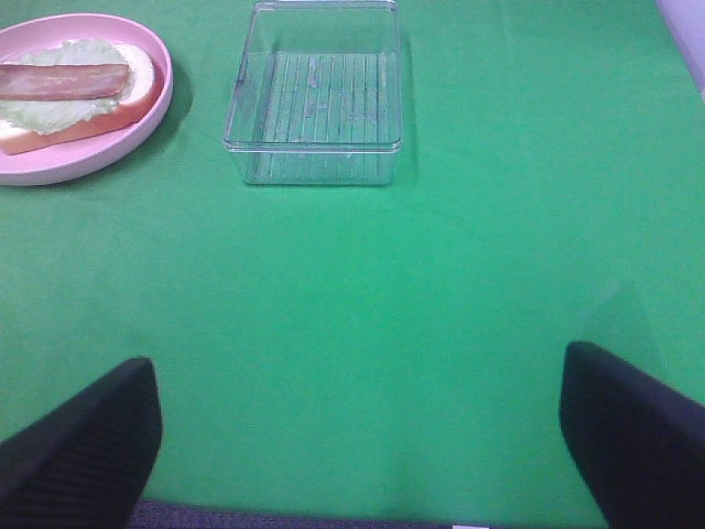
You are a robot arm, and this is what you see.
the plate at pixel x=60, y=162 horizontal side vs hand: left
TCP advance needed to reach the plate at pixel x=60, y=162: 349 millimetres
